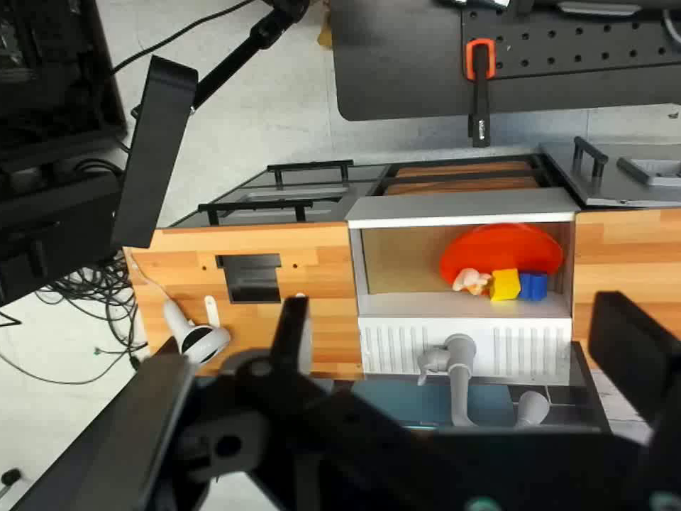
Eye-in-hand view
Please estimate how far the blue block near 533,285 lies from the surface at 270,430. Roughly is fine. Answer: 0.78m
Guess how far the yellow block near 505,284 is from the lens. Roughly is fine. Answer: 0.84m
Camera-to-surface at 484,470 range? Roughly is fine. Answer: 0.08m
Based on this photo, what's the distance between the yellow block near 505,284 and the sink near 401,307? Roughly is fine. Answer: 0.18m
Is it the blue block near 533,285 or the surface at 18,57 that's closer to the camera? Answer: The blue block near 533,285
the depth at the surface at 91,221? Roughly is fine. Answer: 1.55m
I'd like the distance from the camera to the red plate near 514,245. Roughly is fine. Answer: 0.79m
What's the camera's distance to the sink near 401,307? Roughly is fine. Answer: 0.89m
